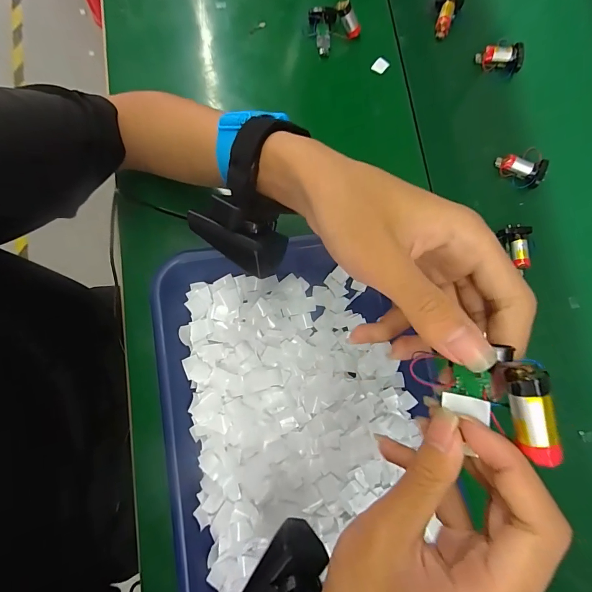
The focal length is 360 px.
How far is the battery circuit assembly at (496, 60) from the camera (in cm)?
43.5
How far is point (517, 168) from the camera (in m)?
0.392
